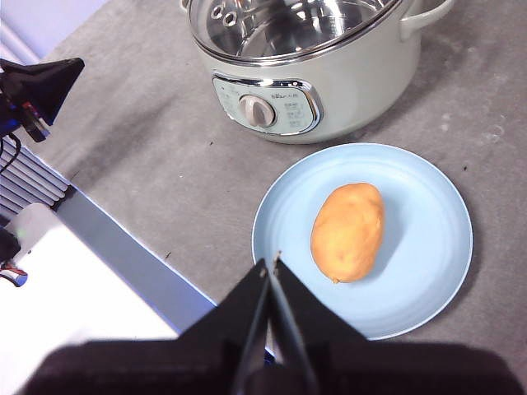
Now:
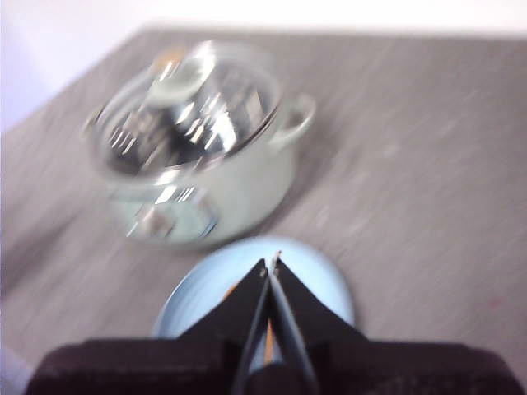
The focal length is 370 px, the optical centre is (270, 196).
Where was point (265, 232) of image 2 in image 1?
[375, 132]
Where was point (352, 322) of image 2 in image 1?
[468, 245]
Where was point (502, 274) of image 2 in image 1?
out of view
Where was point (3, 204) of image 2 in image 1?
[105, 80]
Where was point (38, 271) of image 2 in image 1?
[140, 150]
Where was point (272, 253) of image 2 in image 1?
[379, 158]
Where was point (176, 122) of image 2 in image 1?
out of view
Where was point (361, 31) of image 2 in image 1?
out of view
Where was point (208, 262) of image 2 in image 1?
[307, 161]
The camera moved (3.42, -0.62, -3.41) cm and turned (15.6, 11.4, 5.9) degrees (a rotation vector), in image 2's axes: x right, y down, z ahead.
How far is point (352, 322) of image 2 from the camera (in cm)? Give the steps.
Match in image 1: (468, 245)
Lens distortion: small
Without the rotation = (468, 245) rotated by (-15.6, -11.4, -5.9) degrees = (400, 328)
Shift in x = 400 - 352 = 48 px
Pixels from centre = 400 - 270 = 130 px
Depth = (focal length * move right - pixels from centre * move ahead) / shift = (370 * 3.42 - 130 * (-3.41)) / 48 = (1265.4 - (-443.3)) / 48 = 1708.7 / 48 = 35.6 cm
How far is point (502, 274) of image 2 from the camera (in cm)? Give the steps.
Match in image 1: out of view, so can't triangulate
Depth by eye ≈ 37.8 cm
